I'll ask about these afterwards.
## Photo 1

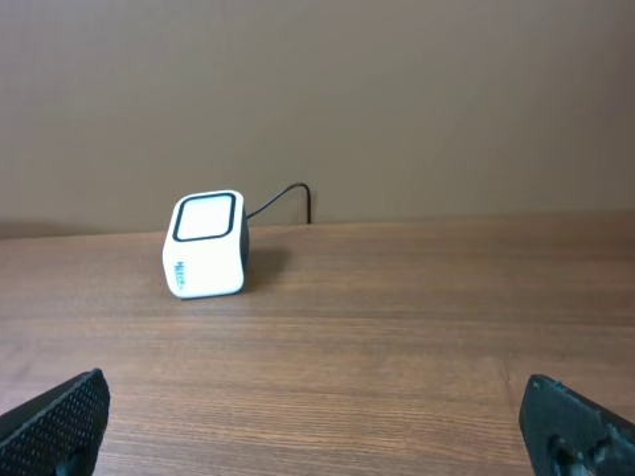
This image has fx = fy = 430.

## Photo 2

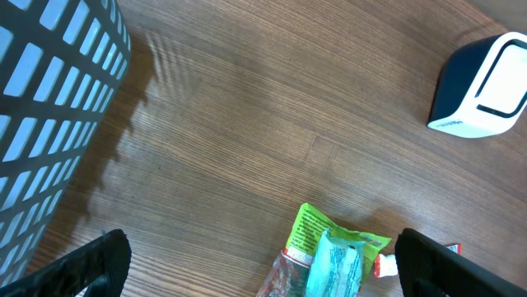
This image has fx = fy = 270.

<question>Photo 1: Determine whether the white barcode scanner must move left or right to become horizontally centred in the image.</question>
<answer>right</answer>
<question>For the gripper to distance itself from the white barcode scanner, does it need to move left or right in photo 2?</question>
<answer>left</answer>
